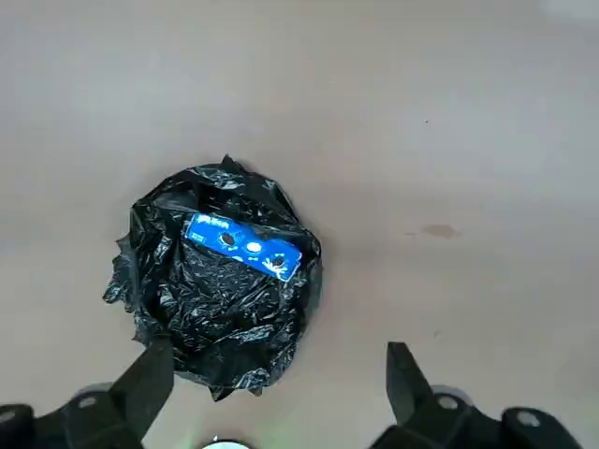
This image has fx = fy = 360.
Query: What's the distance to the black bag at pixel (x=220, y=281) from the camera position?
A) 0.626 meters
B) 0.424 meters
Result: A
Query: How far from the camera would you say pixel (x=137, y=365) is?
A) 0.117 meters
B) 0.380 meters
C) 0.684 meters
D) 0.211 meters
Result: A
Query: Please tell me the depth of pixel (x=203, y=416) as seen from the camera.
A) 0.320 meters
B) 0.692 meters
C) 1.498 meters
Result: B
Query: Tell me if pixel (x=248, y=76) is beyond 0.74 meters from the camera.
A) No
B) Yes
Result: A
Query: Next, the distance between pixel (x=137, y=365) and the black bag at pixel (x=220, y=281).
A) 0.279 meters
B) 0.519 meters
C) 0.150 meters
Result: B
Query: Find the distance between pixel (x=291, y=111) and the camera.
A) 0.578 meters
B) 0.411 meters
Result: A
